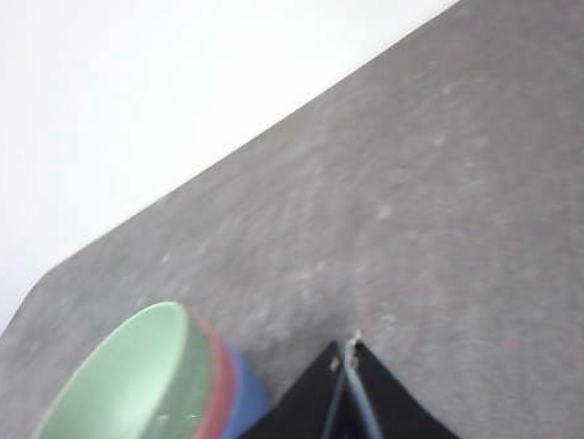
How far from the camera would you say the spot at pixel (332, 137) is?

27.0 inches

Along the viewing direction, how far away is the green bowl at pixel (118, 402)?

17.3 inches

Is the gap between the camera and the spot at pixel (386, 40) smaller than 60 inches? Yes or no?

Yes

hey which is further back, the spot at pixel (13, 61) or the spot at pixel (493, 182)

The spot at pixel (13, 61)

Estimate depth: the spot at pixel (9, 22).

31.6 inches

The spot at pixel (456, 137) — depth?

20.0 inches

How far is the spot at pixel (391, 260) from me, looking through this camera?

17.8 inches

